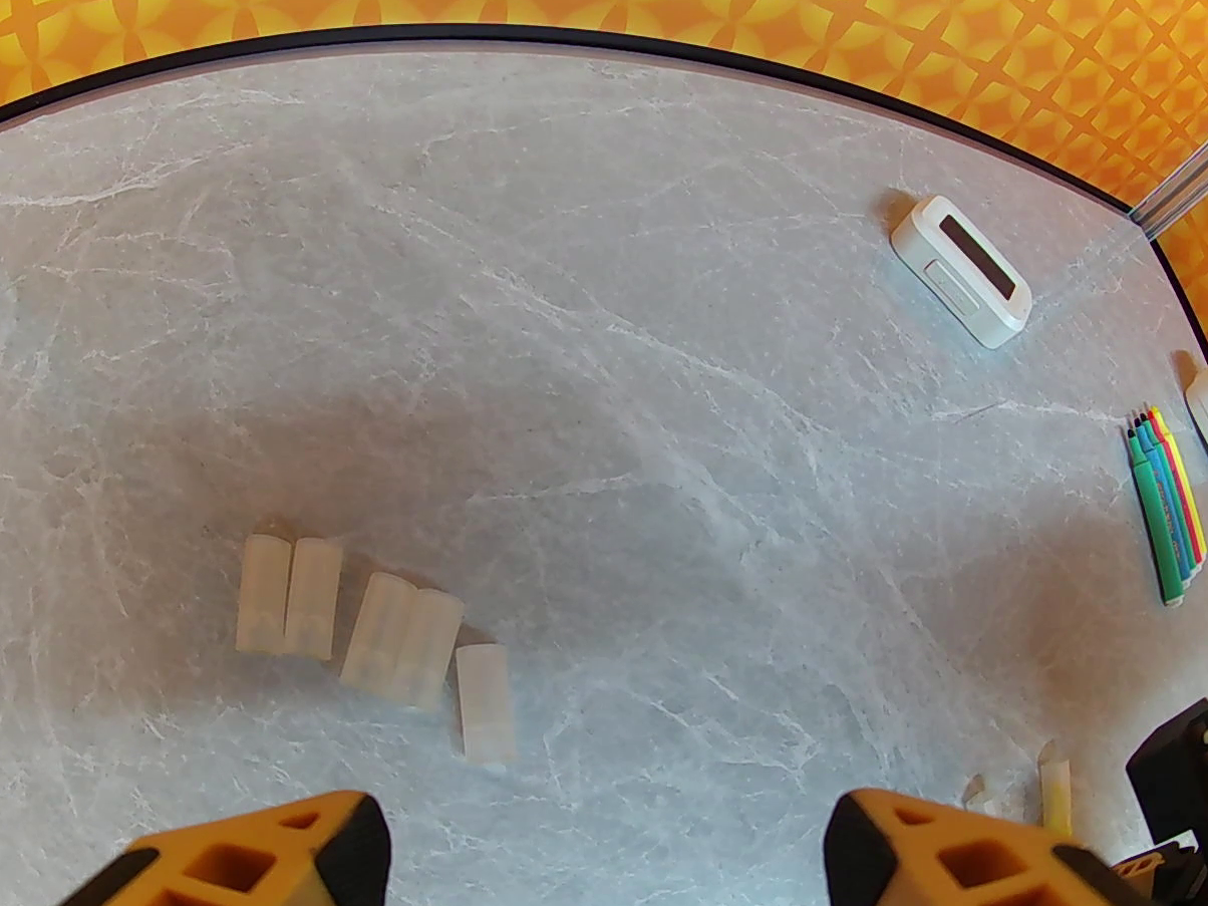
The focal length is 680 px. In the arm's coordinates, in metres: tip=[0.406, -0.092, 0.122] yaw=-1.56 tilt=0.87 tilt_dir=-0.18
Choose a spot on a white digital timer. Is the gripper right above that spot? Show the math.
White digital timer: pixel (939, 244)
Where the gripper would land: (482, 768)
Error right in the picture ≈ 0.223 m
Error up in the picture ≈ 0.238 m
Picture right, in the arm's axes = (cos(yaw), sin(yaw)) = (cos(-1.56), sin(-1.56)) = (0.011, -1.000)
Picture up, in the arm's axes = (-sin(yaw), cos(yaw)) = (1.000, 0.011)
Move = error right × picture right + error up × picture up = 0.223 × (0.011, -1.000) + 0.238 × (1.000, 0.011) = (0.240, -0.220) m
New position = tip + move = (0.406, -0.092) + (0.240, -0.220) = (0.646, -0.312) m
Distance to move = √(0.240² + (-0.220)²) = 0.326 m
Lined up (within 0.02 m)? 0.326 ≥ 0.02, so no
